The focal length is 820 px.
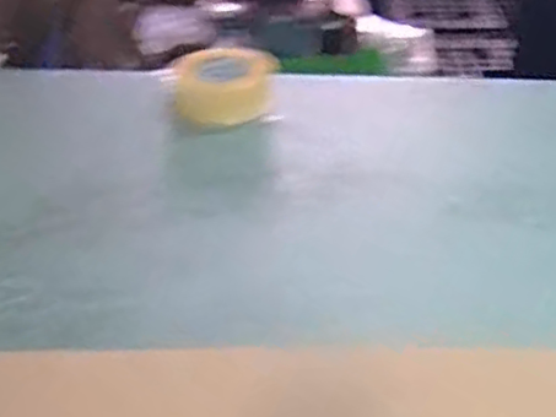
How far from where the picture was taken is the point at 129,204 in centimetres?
96.5

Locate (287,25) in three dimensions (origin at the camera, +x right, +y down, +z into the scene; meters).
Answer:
(0.030, -0.508, 2.290)

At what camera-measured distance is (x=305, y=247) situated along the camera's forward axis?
911mm

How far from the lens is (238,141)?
108.7 cm

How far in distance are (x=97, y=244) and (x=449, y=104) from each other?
1.638 ft

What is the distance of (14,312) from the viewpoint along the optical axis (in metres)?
0.810

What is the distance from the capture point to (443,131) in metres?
1.053

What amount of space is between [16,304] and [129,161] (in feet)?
0.942

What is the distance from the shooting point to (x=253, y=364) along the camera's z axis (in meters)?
0.764

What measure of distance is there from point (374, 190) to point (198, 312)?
27.9cm

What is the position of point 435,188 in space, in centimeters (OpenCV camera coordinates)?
(19.0, -2.4, 98.1)

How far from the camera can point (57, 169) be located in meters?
1.039

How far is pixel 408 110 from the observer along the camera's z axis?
109.0 cm

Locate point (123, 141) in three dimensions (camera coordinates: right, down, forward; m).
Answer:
(-0.202, -0.087, 1.083)

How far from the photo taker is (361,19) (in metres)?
2.631

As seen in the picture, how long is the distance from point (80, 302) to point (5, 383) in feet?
0.379

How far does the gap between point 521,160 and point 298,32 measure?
138.0 centimetres
